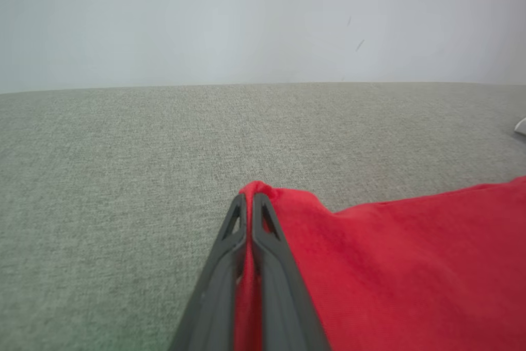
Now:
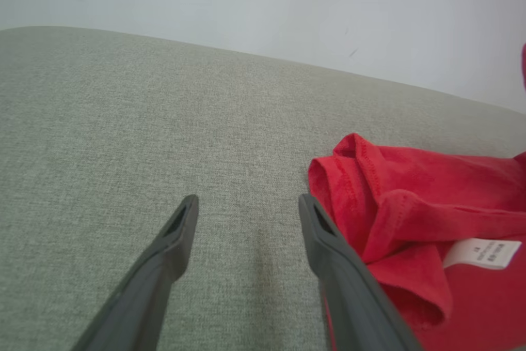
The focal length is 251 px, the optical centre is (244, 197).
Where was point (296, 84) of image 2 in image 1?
[338, 165]
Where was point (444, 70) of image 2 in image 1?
[465, 54]
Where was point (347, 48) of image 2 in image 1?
[350, 46]
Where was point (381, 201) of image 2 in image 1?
moved
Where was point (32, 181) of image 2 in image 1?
out of view
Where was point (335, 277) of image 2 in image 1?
on the gripper
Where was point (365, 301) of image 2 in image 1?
on the gripper
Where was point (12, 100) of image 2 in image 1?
out of view
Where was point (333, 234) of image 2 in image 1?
on the gripper
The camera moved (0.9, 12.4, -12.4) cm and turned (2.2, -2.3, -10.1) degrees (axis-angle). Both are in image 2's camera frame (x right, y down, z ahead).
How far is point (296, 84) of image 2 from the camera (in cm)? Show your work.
In image 1: (338, 165)
Lens distortion: small
Corrected for the turn = (338, 165) rotated by (-2.2, 2.3, 10.1) degrees = (353, 192)
Shift in y = 192 − 84 = 108 px
Pixels from centre = 192 − 197 = -5 px
Depth = (focal length × move down − pixels from centre × move ahead) / shift = (251 × 12.4 − (-5) × (-12.4)) / 108 = (3112.4 − 62) / 108 = 3050.4 / 108 = 28.2 cm
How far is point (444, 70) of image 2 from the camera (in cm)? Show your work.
In image 1: (465, 54)
Lens distortion: too large to triangulate
Depth by eye ≈ 56.8 cm
